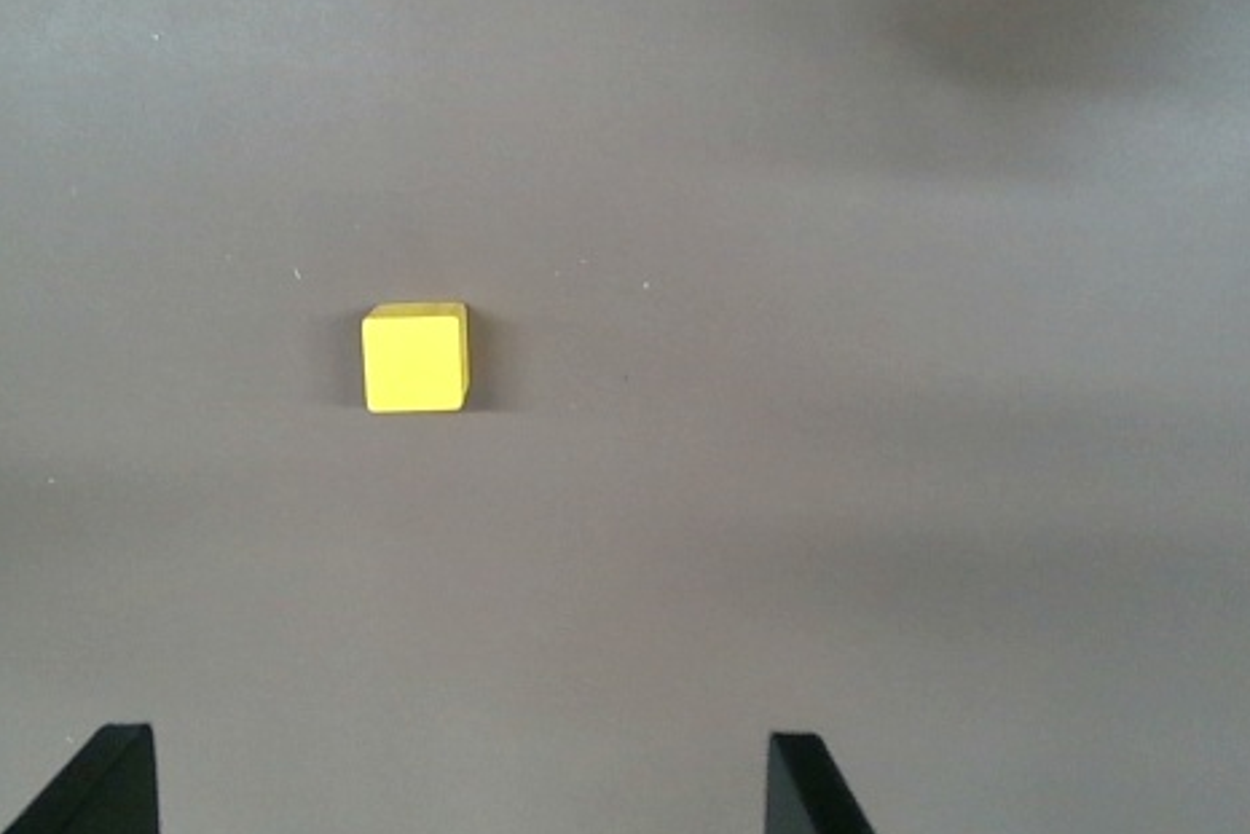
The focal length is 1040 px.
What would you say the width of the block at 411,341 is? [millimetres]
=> 54 millimeters
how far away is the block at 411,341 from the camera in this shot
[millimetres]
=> 528 millimeters
